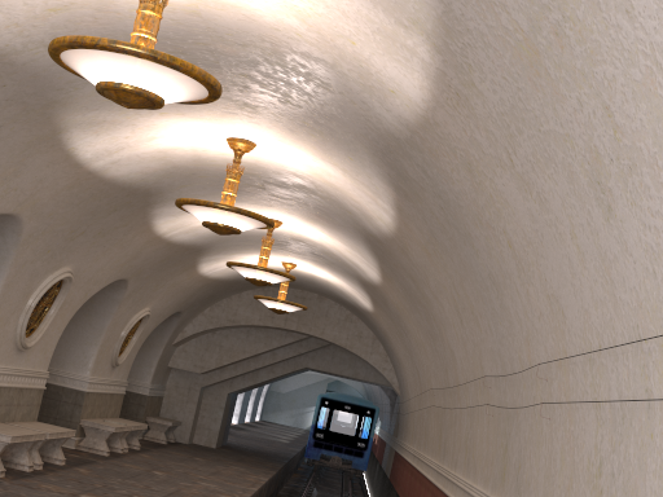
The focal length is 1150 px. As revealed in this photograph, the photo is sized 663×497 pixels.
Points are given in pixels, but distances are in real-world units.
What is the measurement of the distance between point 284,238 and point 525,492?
10.7 meters

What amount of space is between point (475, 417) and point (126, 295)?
913 cm

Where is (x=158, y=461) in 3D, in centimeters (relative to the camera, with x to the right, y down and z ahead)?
(-308, 379, 2017)

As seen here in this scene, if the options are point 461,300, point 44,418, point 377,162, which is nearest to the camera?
point 377,162

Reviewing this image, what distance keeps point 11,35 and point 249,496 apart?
1095 centimetres

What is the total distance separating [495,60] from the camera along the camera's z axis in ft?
17.2

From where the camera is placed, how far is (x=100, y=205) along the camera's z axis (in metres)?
13.4

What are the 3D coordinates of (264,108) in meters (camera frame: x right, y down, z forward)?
(-0.57, -1.19, 9.86)

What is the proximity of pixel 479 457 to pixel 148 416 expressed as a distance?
16.2m

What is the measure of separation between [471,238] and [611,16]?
4493 millimetres

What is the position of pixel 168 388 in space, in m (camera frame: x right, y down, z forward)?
(-3.87, 3.34, 27.05)

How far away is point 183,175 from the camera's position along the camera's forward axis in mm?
13261

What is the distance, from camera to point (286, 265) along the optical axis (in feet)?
68.6

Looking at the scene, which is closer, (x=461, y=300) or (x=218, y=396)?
(x=461, y=300)

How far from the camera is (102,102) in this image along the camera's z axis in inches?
392

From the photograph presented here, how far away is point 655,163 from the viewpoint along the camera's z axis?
400 cm

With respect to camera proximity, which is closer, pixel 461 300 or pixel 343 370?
pixel 461 300

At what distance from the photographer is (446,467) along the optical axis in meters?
13.3

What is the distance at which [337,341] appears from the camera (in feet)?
83.7

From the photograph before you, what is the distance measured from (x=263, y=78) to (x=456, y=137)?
8.20 feet

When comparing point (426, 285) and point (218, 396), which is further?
point (218, 396)

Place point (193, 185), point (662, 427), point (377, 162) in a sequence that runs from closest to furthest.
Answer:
point (662, 427) → point (377, 162) → point (193, 185)

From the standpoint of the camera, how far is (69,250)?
46.7 ft
